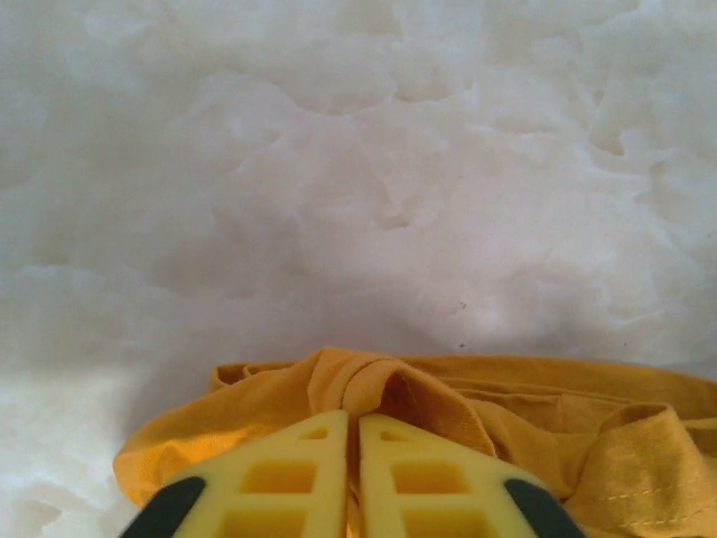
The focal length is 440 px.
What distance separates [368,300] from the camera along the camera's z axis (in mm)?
149

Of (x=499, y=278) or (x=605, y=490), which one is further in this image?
(x=499, y=278)

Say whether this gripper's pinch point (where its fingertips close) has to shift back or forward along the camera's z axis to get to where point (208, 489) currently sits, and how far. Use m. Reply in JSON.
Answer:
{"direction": "back", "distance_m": 0.032}

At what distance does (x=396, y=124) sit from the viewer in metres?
0.152

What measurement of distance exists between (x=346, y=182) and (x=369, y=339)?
0.175ft

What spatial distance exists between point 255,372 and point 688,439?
4.76 inches

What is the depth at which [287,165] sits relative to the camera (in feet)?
0.482

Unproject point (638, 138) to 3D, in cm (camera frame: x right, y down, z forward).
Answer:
(10.7, -5.0, 16.2)

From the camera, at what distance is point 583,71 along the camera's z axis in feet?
0.526

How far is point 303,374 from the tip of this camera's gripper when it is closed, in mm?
30

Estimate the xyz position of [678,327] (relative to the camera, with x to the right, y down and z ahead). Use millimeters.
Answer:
(122, 20, 162)

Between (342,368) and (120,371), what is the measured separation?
0.256 ft

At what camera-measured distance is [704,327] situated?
0.535ft

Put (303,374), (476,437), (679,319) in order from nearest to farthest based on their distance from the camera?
1. (476,437)
2. (303,374)
3. (679,319)

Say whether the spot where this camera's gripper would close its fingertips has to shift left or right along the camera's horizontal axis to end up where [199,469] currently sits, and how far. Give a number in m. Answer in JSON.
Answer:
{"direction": "left", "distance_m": 0.024}

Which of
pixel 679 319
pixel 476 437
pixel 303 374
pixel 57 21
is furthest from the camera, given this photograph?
pixel 679 319

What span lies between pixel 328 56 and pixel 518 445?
13.9 centimetres

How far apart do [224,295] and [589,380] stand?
5.04 inches

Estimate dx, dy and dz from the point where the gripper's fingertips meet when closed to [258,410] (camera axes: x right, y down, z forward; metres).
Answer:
(-0.026, 0.004, 0.028)

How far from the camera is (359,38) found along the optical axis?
0.495ft

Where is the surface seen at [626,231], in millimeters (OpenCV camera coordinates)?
(101, -15, 161)

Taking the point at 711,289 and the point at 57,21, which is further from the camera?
the point at 711,289

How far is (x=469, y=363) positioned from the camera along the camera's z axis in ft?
0.487

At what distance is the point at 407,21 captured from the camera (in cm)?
15.3

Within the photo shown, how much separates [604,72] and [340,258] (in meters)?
0.120

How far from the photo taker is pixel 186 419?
124mm

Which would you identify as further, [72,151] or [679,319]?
[679,319]
